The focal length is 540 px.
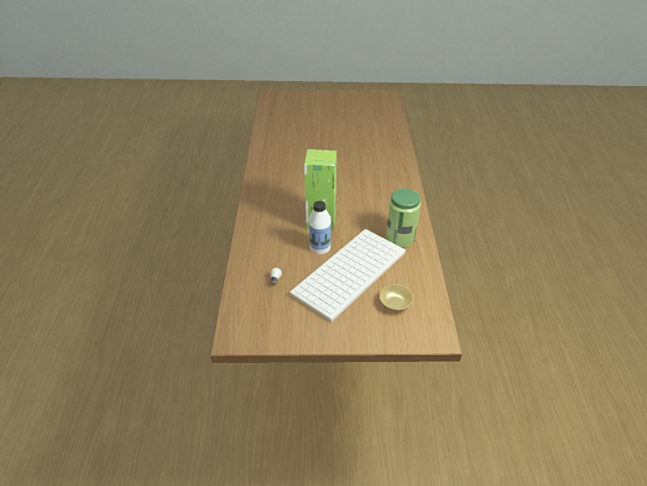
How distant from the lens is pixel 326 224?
52.67 inches

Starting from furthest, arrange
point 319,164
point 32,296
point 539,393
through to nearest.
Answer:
point 32,296, point 539,393, point 319,164

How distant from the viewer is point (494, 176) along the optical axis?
9.128ft

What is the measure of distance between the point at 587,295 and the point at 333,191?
135.5 cm

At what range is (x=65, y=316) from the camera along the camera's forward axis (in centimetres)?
210.3

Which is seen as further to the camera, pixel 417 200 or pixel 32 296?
pixel 32 296

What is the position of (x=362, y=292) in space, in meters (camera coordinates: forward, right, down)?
(1.293, 0.094, 0.120)

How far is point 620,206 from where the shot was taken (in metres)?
2.598

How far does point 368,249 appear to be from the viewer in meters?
1.388

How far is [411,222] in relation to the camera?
135.4 cm

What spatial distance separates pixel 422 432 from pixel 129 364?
1049 millimetres

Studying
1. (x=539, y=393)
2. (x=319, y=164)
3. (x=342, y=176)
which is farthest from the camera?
(x=539, y=393)

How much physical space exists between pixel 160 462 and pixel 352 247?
3.031 feet

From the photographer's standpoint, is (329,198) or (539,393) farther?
(539,393)

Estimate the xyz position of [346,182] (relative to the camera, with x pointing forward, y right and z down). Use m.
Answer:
(1.631, 0.070, -0.183)

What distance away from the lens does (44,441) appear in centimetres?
171.8

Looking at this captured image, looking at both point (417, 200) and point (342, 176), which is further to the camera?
point (342, 176)

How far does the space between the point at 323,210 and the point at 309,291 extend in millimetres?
202

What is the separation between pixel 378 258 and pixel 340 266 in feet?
0.334

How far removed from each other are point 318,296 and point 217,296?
1005mm

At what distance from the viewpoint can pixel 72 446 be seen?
170.5 cm

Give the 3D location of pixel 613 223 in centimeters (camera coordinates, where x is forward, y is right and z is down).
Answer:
(250.0, 134.8, -8.8)

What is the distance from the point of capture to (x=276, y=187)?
5.295 ft
